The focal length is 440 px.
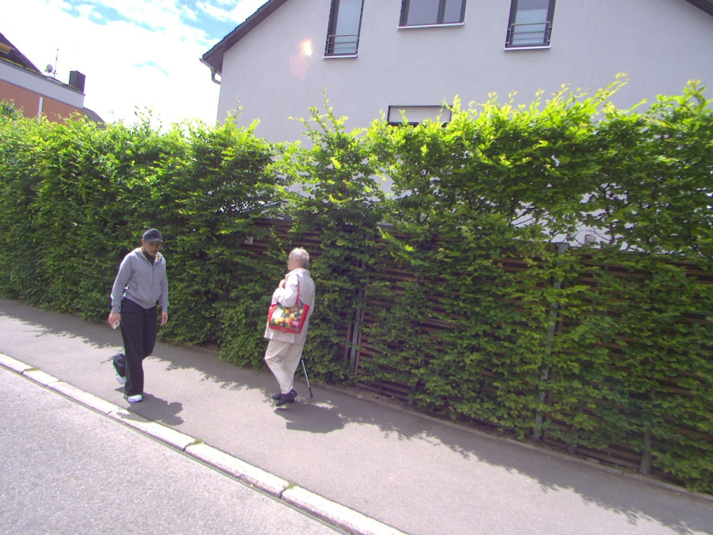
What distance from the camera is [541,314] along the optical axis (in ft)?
13.3

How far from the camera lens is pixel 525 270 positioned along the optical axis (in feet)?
14.6

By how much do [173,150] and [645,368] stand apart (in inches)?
250

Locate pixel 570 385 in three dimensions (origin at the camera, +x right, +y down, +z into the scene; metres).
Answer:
(1.91, 1.02, 3.95)

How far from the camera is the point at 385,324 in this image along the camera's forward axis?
5.05 metres

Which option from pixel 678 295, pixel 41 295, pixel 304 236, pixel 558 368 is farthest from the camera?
pixel 41 295

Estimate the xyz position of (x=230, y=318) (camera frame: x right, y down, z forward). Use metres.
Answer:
(-1.70, 0.66, 5.85)

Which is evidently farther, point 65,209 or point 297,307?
point 65,209

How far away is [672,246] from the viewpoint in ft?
12.0

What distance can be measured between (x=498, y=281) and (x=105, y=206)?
5960mm

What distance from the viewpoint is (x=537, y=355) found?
14.0ft

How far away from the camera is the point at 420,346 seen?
15.3 ft

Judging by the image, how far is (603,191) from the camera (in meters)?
4.19

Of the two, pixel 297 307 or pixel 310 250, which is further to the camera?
pixel 310 250

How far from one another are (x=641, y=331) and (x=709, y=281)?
0.70m

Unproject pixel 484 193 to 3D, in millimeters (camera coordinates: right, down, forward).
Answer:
(1226, -679, 4262)

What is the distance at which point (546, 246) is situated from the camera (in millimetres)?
4029

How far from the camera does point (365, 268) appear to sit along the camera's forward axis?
17.5ft

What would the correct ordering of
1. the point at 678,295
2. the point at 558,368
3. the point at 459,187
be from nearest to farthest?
the point at 678,295 → the point at 558,368 → the point at 459,187

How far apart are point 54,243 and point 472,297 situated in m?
7.37

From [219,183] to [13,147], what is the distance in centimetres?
520

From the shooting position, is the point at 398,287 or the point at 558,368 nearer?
the point at 558,368

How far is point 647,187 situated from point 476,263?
149 cm
